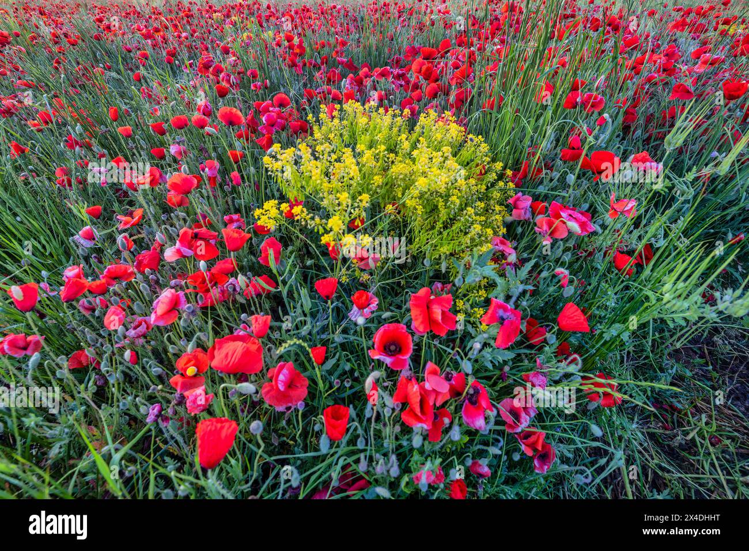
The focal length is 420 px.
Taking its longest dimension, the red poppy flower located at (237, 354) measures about 2.5 inches.
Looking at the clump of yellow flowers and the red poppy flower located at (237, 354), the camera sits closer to the red poppy flower.
